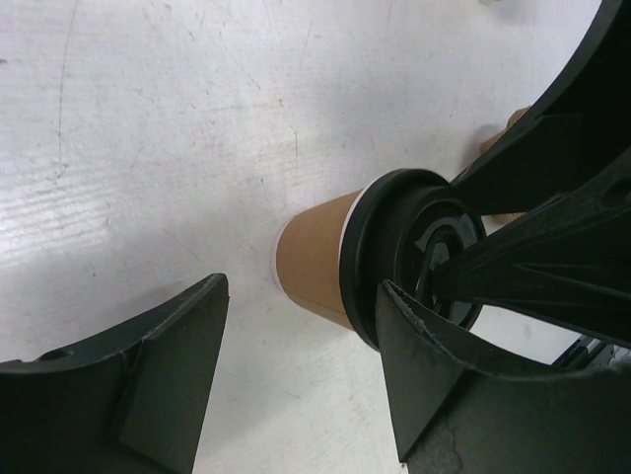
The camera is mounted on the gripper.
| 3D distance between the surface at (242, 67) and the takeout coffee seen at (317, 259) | 13.2 centimeters. |
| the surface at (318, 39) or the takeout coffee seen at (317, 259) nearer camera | The takeout coffee seen at (317, 259). |
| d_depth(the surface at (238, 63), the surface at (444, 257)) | 6.3 centimeters. |
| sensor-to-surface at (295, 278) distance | 21.3 centimeters. |
